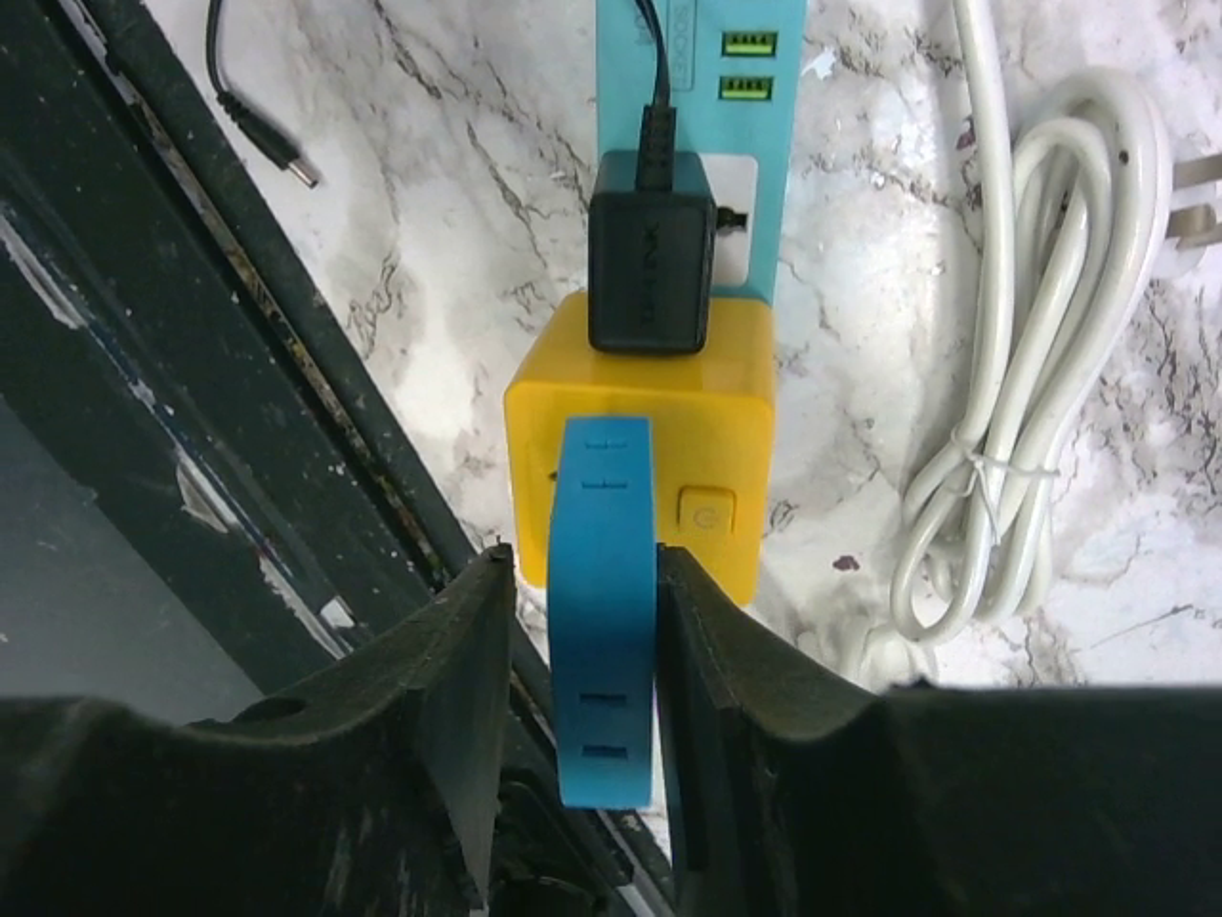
Picture-wise, does getting the yellow cube socket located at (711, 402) to the black adapter require moving it down or up?
=> up
Is the gripper opening of 1 cm too narrow to fit around the black adapter?
=> Yes.
